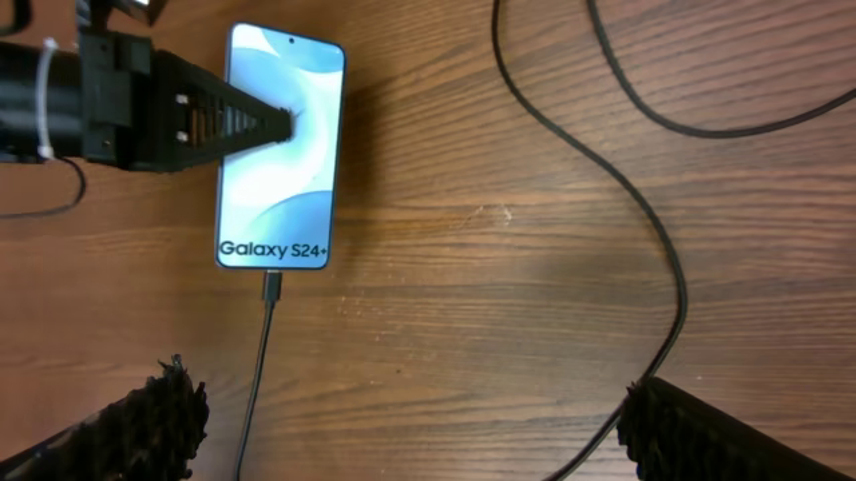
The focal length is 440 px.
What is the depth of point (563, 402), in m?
0.333
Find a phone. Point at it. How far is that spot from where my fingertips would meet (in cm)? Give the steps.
Where the fingertips would meet: pixel (423, 398), depth ≈ 9.5 cm
Phone: pixel (284, 66), depth ≈ 28.8 cm
Ahead = object depth - fingertip depth = 28.8 - 9.5 = 19.3 cm
Right of the fingertips ≈ -9.3 cm
Down from the fingertips ≈ -15.0 cm
Total distance = sqrt(ahead^2 + right^2 + down^2) = sqrt(19.3^2 + (-9.3)^2 + (-15.0)^2) = 26.2 cm
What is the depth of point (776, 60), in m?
0.271
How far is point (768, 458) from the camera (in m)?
0.061
